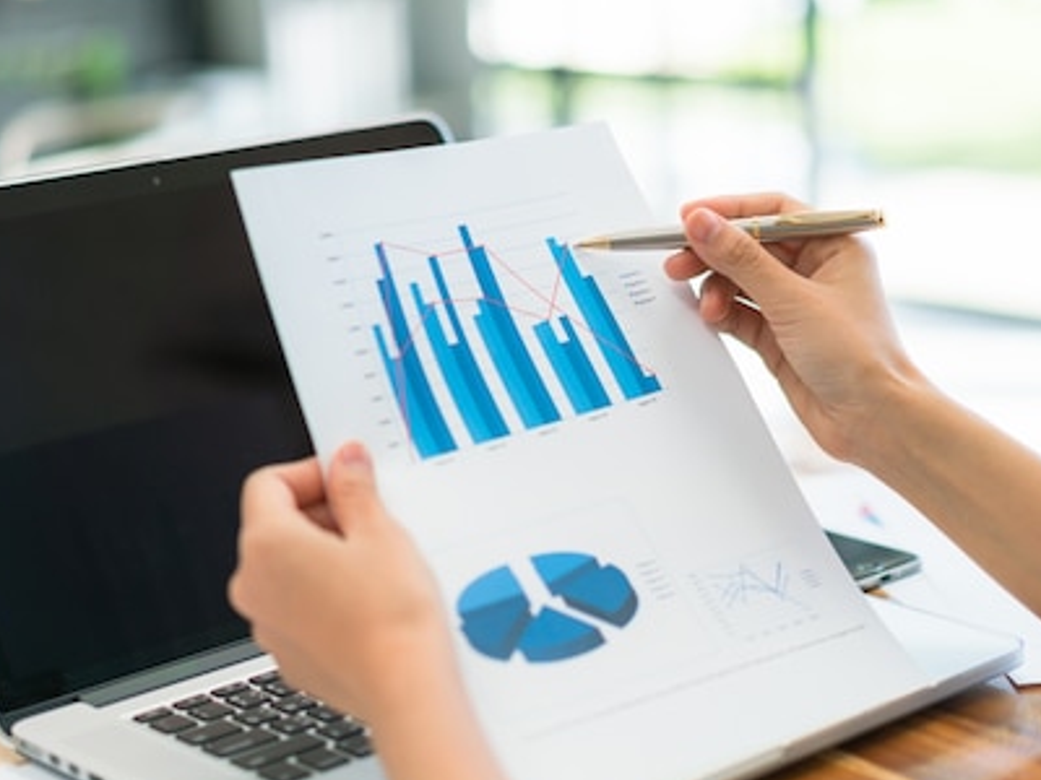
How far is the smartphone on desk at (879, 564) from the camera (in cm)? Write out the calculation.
Opposite edges: (827, 537), (921, 563)
True size ≈ 5.7 cm
Size in the image = √((921 - 827)² + (563 - 537)²) = 98 px
Focal length ≈ 1920 px
Distance = focal length · true size / size in the image = 1920 · 5.7 / 98 = 111.7 cm
